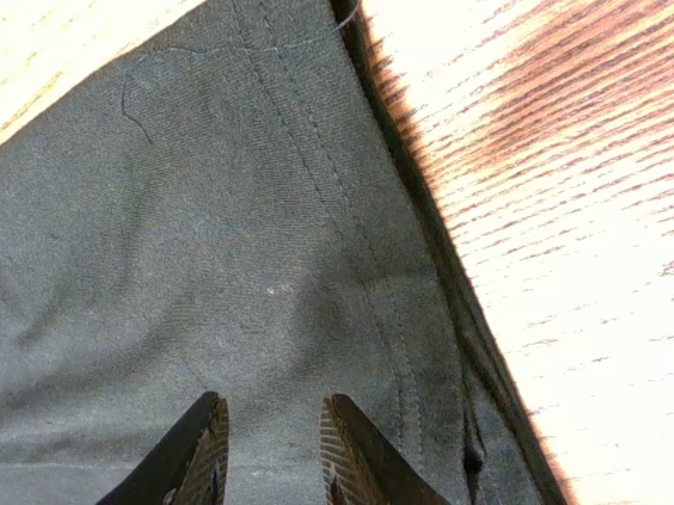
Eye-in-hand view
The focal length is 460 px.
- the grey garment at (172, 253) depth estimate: 15.4 centimetres.
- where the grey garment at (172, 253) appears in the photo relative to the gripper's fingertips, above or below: Above.
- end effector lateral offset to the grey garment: Left: 3.4 centimetres.
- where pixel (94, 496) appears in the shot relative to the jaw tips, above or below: Below.
